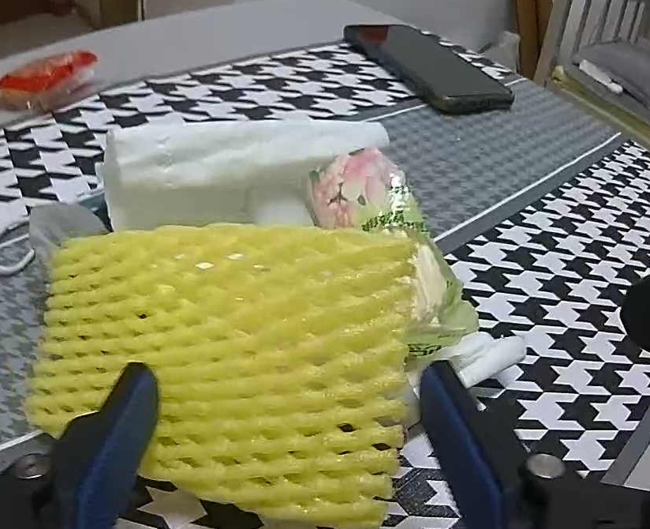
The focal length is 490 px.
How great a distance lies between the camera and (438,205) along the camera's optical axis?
245 millimetres

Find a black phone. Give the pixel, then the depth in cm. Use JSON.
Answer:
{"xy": [430, 68], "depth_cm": 35.6}

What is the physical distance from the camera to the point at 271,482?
0.100 metres

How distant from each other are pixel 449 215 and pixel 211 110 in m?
0.164

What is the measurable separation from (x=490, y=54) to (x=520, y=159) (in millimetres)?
1843

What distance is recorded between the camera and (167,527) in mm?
122

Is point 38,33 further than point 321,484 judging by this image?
Yes

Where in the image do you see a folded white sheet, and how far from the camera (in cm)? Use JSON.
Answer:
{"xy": [221, 166], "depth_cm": 16.3}

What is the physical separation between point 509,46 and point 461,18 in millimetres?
262

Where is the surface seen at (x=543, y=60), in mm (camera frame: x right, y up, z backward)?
(643, 575, -1212)

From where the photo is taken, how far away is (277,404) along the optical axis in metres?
0.106

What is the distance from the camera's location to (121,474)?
82 millimetres

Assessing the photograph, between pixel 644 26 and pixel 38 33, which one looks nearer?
pixel 644 26

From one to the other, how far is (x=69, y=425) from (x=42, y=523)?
2.5 cm

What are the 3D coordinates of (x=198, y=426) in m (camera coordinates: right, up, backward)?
(-0.029, -0.038, -0.105)

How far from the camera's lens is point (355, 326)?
114 millimetres

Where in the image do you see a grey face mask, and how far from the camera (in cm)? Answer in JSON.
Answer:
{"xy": [51, 226], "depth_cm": 16.6}

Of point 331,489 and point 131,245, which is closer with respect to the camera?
point 331,489

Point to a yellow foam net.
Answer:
[229,340]

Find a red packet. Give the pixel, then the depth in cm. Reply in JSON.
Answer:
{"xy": [43, 80], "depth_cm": 27.4}

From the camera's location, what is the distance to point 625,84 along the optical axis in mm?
1186

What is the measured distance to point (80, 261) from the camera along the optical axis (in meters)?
0.132
